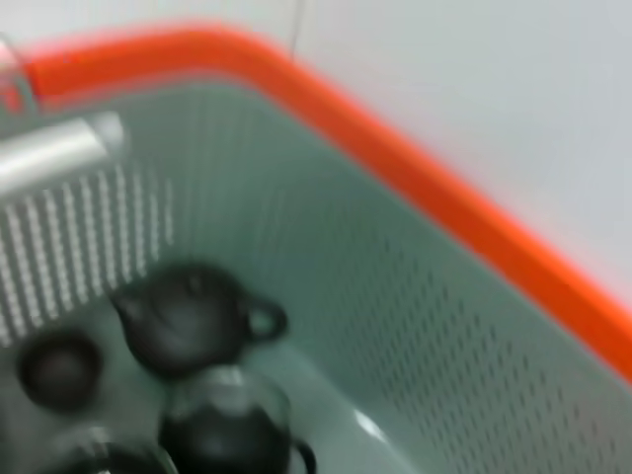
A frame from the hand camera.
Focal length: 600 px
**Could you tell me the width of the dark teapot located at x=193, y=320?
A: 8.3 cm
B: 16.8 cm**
A: 8.3 cm

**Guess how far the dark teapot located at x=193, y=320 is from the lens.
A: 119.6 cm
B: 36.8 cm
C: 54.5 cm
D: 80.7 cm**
B: 36.8 cm

